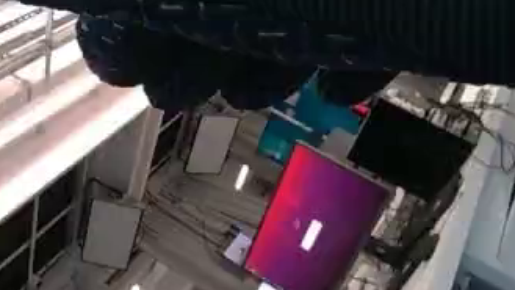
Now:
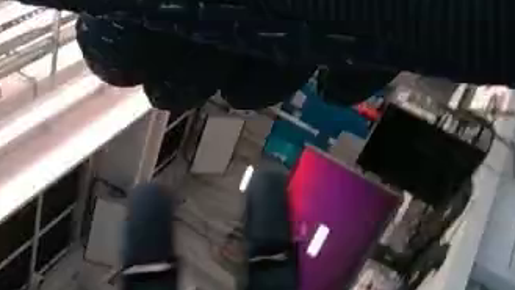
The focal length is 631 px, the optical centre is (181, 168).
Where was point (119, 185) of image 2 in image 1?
[115, 186]
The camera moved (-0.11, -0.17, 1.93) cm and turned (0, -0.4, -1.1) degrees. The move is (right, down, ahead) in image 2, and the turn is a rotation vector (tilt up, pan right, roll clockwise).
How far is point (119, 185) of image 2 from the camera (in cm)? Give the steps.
Match in image 1: (115, 186)
Lens distortion: small
Without the rotation = (115, 186) rotated by (0, 0.4, 1.1) degrees = (119, 185)
Parallax in x = 119 - 119 = 0 px, too small to triangulate
Estimated depth ≈ 381.5 cm
